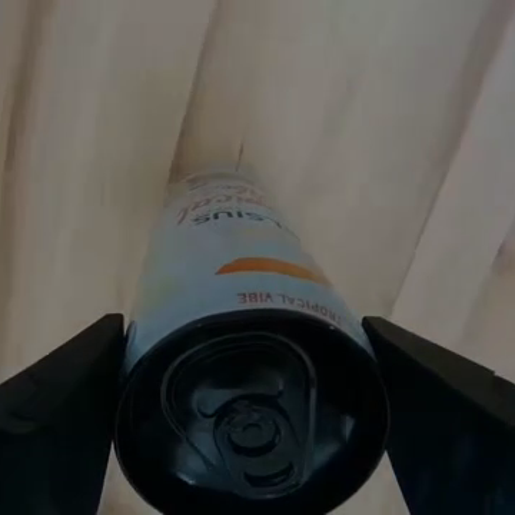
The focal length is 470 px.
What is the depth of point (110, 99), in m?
0.22
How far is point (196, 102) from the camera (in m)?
0.22
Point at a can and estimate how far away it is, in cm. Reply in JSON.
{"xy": [255, 414], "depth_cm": 9.3}
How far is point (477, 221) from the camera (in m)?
0.25
